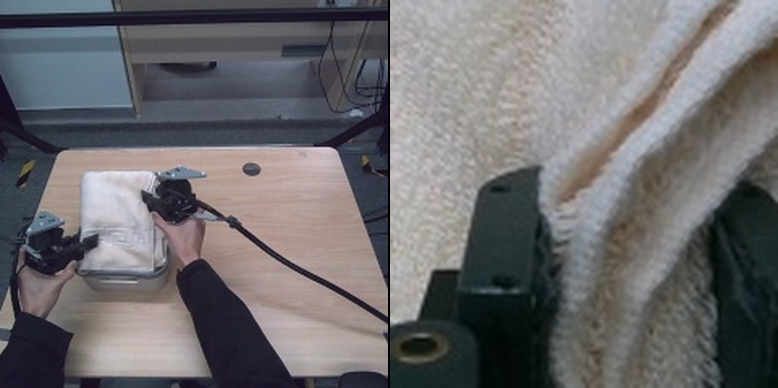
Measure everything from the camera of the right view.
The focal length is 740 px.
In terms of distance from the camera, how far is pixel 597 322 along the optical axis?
88 mm

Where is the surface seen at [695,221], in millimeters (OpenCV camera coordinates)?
(13, 3, 89)

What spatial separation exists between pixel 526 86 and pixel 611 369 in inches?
1.62

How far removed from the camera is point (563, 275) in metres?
0.088

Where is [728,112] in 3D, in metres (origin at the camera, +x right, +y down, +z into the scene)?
(0.018, -0.010, 0.091)

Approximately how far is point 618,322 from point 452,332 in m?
0.023

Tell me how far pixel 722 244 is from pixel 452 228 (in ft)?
0.139

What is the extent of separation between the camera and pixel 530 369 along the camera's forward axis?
0.077 metres

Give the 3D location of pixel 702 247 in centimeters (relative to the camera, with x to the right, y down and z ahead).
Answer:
(1.5, 0.7, 9.2)

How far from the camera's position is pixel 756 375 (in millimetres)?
79

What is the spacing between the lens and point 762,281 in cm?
7.8

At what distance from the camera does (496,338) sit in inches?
2.98

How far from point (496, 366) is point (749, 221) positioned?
0.113 feet

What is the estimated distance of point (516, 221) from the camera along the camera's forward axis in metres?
0.087

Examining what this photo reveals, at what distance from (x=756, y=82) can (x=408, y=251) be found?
0.187 ft

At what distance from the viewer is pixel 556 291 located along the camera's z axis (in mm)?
87

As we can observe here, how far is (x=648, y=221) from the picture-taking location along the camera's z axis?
89 millimetres
